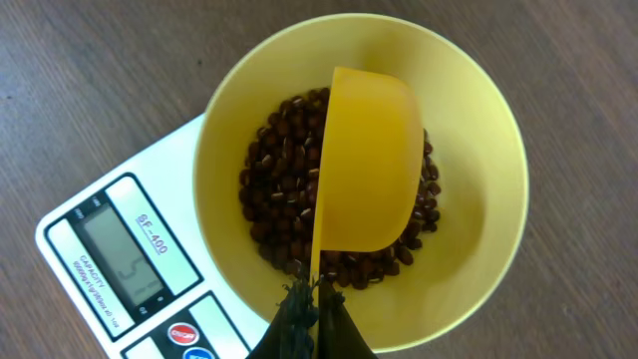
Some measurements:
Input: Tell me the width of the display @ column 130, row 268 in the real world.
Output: 1.8 centimetres.
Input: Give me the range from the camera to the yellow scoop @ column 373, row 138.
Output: 11.1 centimetres.
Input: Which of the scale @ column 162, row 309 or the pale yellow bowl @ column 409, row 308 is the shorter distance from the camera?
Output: The pale yellow bowl.
